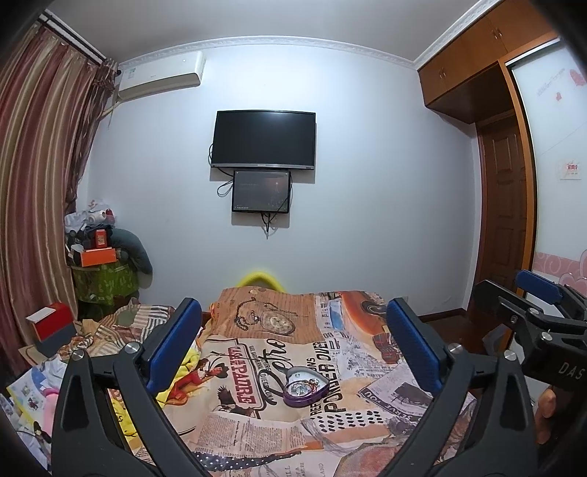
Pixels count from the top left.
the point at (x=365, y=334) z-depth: 0.77 metres
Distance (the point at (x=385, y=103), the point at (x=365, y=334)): 1.80 metres
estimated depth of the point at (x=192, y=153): 1.51 metres
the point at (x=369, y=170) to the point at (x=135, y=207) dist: 1.90 metres
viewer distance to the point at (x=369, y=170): 1.63 metres
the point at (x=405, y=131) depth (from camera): 1.62 metres
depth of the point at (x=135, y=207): 1.50 metres
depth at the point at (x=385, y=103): 1.58 metres
